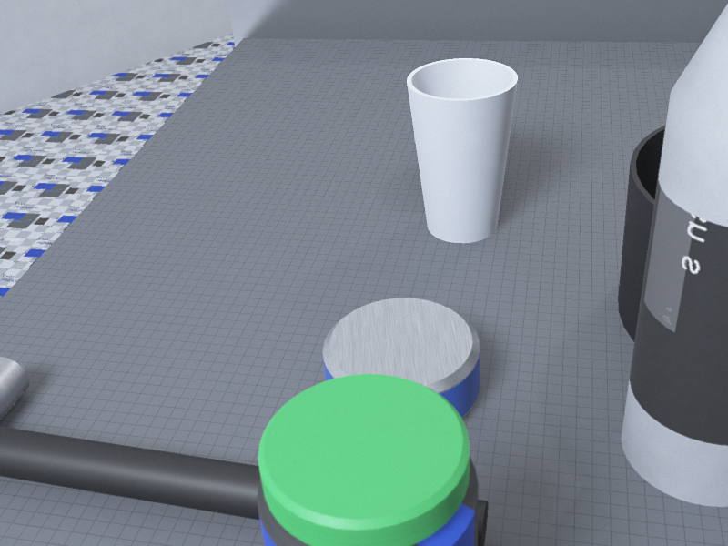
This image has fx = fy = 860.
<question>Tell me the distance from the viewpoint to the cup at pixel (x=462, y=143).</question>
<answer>0.55 m.</answer>
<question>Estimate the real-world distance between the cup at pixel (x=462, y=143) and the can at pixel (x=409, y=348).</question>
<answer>0.16 m.</answer>
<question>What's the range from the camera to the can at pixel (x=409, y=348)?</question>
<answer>0.46 m.</answer>
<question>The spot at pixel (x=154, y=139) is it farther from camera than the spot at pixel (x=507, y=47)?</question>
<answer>No.</answer>
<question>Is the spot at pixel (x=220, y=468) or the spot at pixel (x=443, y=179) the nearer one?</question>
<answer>The spot at pixel (x=220, y=468).</answer>
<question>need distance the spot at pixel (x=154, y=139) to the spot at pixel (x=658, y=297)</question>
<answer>0.53 m.</answer>
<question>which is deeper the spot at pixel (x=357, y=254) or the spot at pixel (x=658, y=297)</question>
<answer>The spot at pixel (x=357, y=254).</answer>
